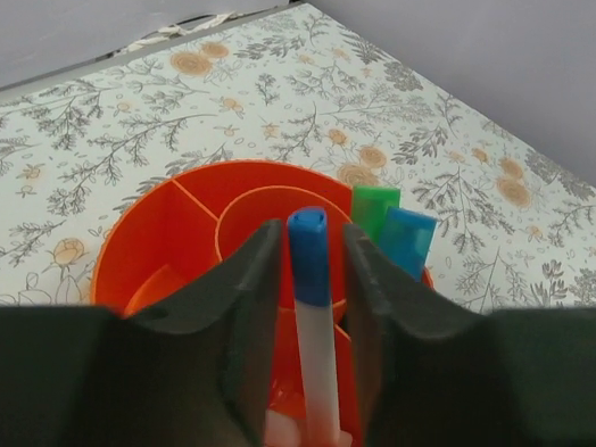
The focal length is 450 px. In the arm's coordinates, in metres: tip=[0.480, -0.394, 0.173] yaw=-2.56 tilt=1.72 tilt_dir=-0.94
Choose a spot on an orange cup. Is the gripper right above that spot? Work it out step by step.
Orange cup: at (132, 248)
Where the gripper would land: (231, 403)
Error right in the picture ~ -0.065 m
Error up in the picture ~ 0.031 m
Picture right, in the arm's axes = (cos(yaw), sin(yaw)) = (cos(-2.56), sin(-2.56)) = (-0.836, -0.549)
Picture up, in the arm's axes = (-sin(yaw), cos(yaw)) = (0.549, -0.836)
Move = error right * picture right + error up * picture up = -0.065 * (-0.836, -0.549) + 0.031 * (0.549, -0.836) = (0.071, 0.010) m
New position = tip + move = (0.480, -0.394) + (0.071, 0.010) = (0.551, -0.384) m
Length of the move = sqrt(0.071**2 + 0.010**2) = 0.072 m
Lined up (within 0.02 m)? 0.072 >= 0.02, so no
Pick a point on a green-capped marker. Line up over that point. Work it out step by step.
Green-capped marker: at (372, 209)
Where the gripper would land: (231, 403)
Error right in the picture ~ 0.040 m
Error up in the picture ~ 0.052 m
Picture right, in the arm's axes = (cos(yaw), sin(yaw)) = (cos(-2.56), sin(-2.56)) = (-0.836, -0.549)
Picture up, in the arm's axes = (-sin(yaw), cos(yaw)) = (0.549, -0.836)
Move = error right * picture right + error up * picture up = 0.040 * (-0.836, -0.549) + 0.052 * (0.549, -0.836) = (-0.005, -0.065) m
New position = tip + move = (0.480, -0.394) + (-0.005, -0.065) = (0.475, -0.459) m
Length of the move = sqrt((-0.005)**2 + (-0.065)**2) = 0.065 m
Lined up before moving (within 0.02 m)? 0.065 >= 0.02, so no
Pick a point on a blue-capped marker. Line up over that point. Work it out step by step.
Blue-capped marker: at (406, 240)
Where the gripper would land: (231, 403)
Error right in the picture ~ 0.055 m
Error up in the picture ~ 0.037 m
Picture right, in the arm's axes = (cos(yaw), sin(yaw)) = (cos(-2.56), sin(-2.56)) = (-0.836, -0.549)
Picture up, in the arm's axes = (-sin(yaw), cos(yaw)) = (0.549, -0.836)
Move = error right * picture right + error up * picture up = 0.055 * (-0.836, -0.549) + 0.037 * (0.549, -0.836) = (-0.026, -0.061) m
New position = tip + move = (0.480, -0.394) + (-0.026, -0.061) = (0.454, -0.455) m
Length of the move = sqrt((-0.026)**2 + (-0.061)**2) = 0.066 m
Lined up before moving (within 0.02 m)? 0.066 >= 0.02, so no
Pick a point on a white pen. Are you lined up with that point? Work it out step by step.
White pen: at (315, 357)
Where the gripper would land: (231, 403)
Error right in the picture ~ 0.009 m
Error up in the picture ~ -0.031 m (measured in the arm's xy plane; from this camera angle, the point appears above the landing spot)
Picture right, in the arm's axes = (cos(yaw), sin(yaw)) = (cos(-2.56), sin(-2.56)) = (-0.836, -0.549)
Picture up, in the arm's axes = (-sin(yaw), cos(yaw)) = (0.549, -0.836)
Move = error right * picture right + error up * picture up = 0.009 * (-0.836, -0.549) + (-0.031) * (0.549, -0.836) = (-0.025, 0.021) m
New position = tip + move = (0.480, -0.394) + (-0.025, 0.021) = (0.455, -0.373) m
Length of the move = sqrt((-0.025)**2 + 0.021**2) = 0.033 m
Lined up (within 0.02 m)? 0.033 >= 0.02, so no
